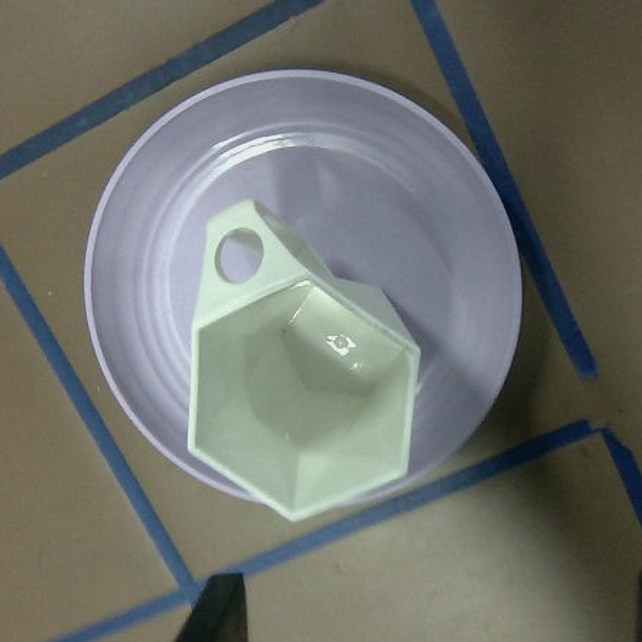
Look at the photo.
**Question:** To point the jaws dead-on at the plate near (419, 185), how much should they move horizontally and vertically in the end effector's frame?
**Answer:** It's 0.001 m left and 0.114 m up.

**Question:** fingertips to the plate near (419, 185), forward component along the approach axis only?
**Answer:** 0.151 m more.

